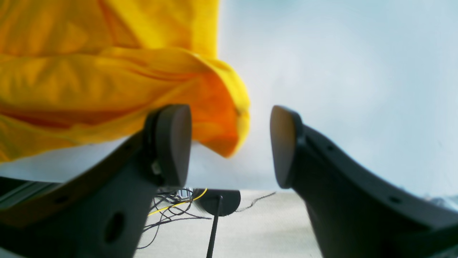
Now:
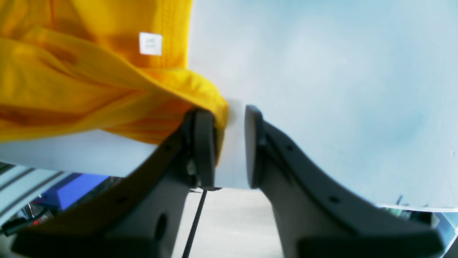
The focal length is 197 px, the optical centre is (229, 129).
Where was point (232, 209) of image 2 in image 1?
[245, 234]
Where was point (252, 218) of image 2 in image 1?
[266, 241]
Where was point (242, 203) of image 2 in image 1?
[254, 226]
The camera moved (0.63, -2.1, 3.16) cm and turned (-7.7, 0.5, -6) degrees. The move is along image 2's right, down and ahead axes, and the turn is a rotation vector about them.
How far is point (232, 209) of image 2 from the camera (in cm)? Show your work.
Same point in image 1: (245, 234)
Lens distortion: small
With the camera's turn undone = (245, 234) rotated by (7.7, -0.5, 6) degrees = (233, 203)
Parallax in y = 203 - 209 = -6 px, too small to triangulate
Estimated depth ~ 111.6 cm
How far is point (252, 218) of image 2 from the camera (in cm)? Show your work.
Same point in image 1: (266, 241)
Lens distortion: small
With the camera's turn undone = (266, 241) rotated by (7.7, -0.5, 6) degrees = (252, 211)
Parallax in y = 211 - 218 = -7 px, too small to triangulate
Estimated depth ~ 113.7 cm
